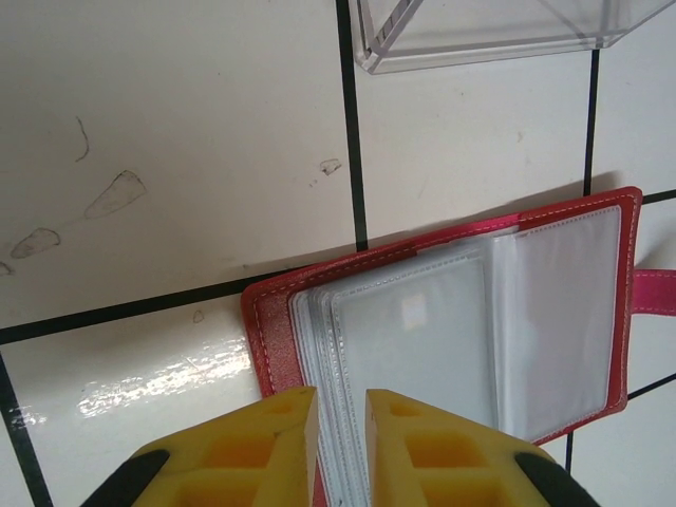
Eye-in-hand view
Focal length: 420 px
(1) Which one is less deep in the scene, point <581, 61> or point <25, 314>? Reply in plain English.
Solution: The nearer to the camera, of point <581, 61> and point <25, 314>, is point <25, 314>.
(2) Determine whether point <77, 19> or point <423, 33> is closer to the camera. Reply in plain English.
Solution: Comparing how far point <77, 19> and point <423, 33> are from the camera, the nearer is point <77, 19>.
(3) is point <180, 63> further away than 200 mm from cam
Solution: No
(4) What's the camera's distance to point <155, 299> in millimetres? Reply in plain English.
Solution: The distance from the camera to point <155, 299> is 111 mm.
